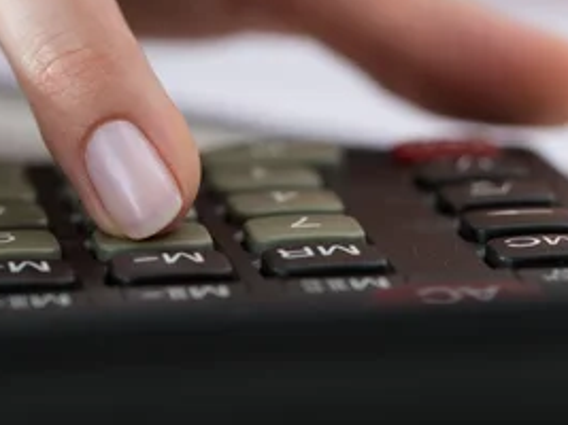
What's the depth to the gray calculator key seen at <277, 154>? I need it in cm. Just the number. 33.5
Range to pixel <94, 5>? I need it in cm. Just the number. 31.7
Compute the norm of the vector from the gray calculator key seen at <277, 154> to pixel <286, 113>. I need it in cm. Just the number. 7.0
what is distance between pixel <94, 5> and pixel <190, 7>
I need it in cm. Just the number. 7.4
